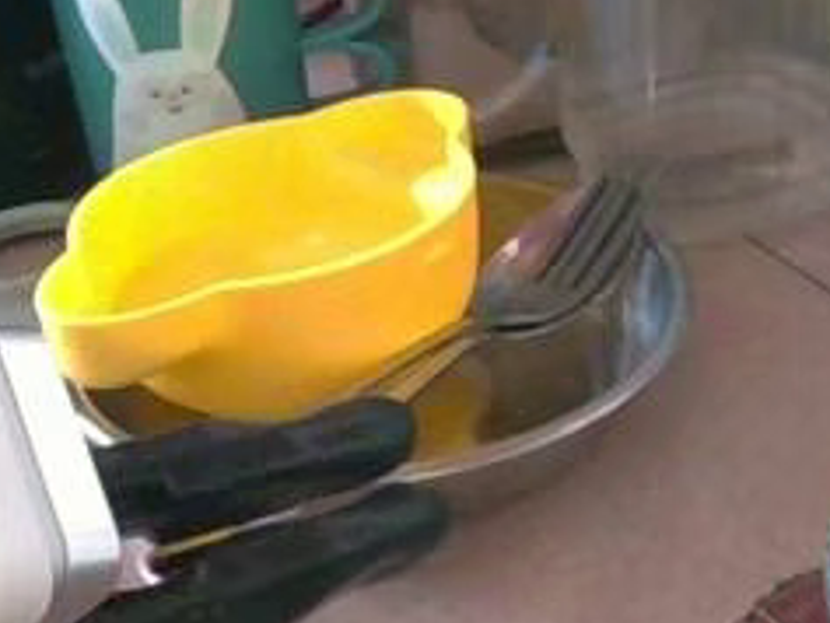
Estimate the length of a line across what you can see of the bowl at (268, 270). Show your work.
True size ≈ 10.8 cm
Edges: (44, 327), (476, 219)
Apparent size = √((476 − 44)² + (327 − 219)²) = 445 px
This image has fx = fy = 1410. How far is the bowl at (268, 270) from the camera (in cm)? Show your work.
Distance from the camera = focal length × true size / apparent size = 1410 × 10.8 / 445 = 34.2 cm
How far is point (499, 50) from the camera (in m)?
0.469
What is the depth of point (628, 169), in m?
0.432
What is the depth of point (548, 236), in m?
0.374
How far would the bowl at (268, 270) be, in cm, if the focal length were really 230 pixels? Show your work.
Distance from the camera = focal length × true size / apparent size = 230 × 10.8 / 445 = 5.6 cm
